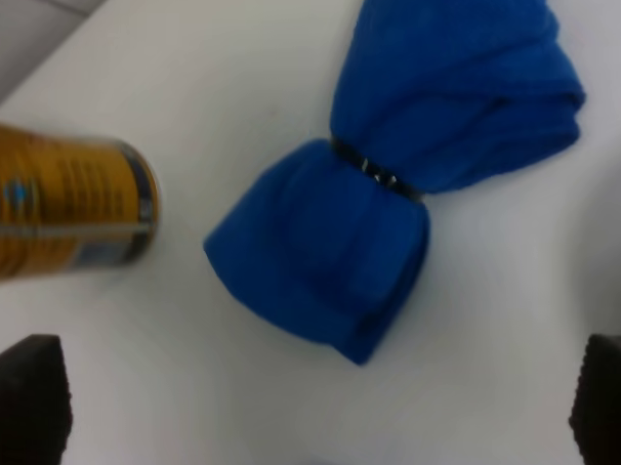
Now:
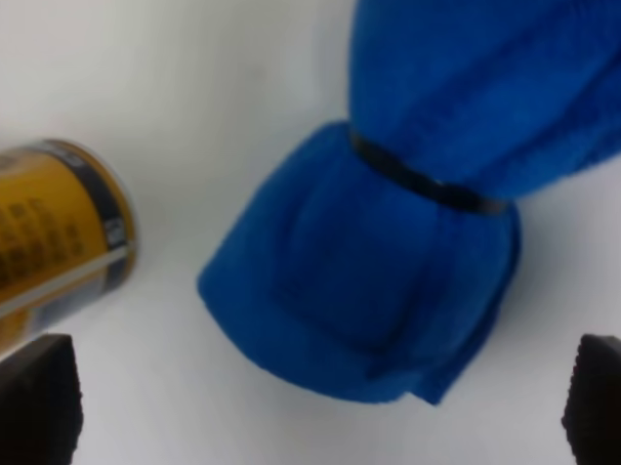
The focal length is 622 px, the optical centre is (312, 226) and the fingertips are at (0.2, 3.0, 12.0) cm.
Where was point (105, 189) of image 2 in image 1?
[145, 179]
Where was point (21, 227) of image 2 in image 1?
[88, 179]
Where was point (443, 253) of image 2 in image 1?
[376, 217]
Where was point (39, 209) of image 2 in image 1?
[102, 172]
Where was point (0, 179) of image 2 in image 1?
[81, 145]
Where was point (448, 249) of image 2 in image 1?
[379, 215]
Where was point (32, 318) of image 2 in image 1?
[76, 252]
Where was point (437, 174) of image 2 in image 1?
[377, 158]
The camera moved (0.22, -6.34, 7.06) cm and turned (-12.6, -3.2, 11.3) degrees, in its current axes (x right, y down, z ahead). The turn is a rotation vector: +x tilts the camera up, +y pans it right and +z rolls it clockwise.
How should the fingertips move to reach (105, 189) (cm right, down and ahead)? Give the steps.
In image 1: (145, 179)
Lens distortion: small
With the camera's turn undone = (145, 179) rotated by (12.6, 3.2, -11.3) degrees = (157, 71)
Parallax in y = 71 - 189 = -118 px
Pixels from centre = 71 - 226 = -155 px
Depth = (focal length * move down - pixels from centre * move ahead) / parallax = (622 * (-6.34) - (-155) * 7.06) / (-118) = (-3943.48 - (-1094.3)) / (-118) = -2849.18 / (-118) = 24.1 cm
Right of the camera = (x - centre x) * depth / focal length = (105 - 312) * 24.1 / 622 = -8.0 cm
Down from the camera = (y - centre y) * depth / focal length = (189 - 226) * 24.1 / 622 = -1.4 cm
From the fingertips = (right, down, depth) - fingertips = (-8.0, -1.4, 24.1) - (0.2, 3.0, 12.0) = (-8.2, -4.4, 12.1) cm
Between the fingers? no
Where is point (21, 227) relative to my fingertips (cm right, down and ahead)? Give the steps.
In image 1: (88, 179)
Lens distortion: small
With the camera's turn undone = (88, 179) rotated by (12.6, 3.2, -11.3) degrees = (101, 83)
Parallax in y = 83 - 227 = -144 px
Pixels from centre = 83 - 226 = -143 px
Depth = (focal length * move down - pixels from centre * move ahead) / parallax = (622 * (-6.34) - (-143) * 7.06) / (-144) = (-3943.48 - (-1009.58)) / (-144) = -2933.9 / (-144) = 20.4 cm
Right of the camera = (x - centre x) * depth / focal length = (21 - 312) * 20.4 / 622 = -9.5 cm
Down from the camera = (y - centre y) * depth / focal length = (227 - 226) * 20.4 / 622 = 0.0 cm
From the fingertips = (right, down, depth) - fingertips = (-9.5, 0.0, 20.4) - (0.2, 3.0, 12.0) = (-9.7, -3.0, 8.4) cm
Between the fingers? no
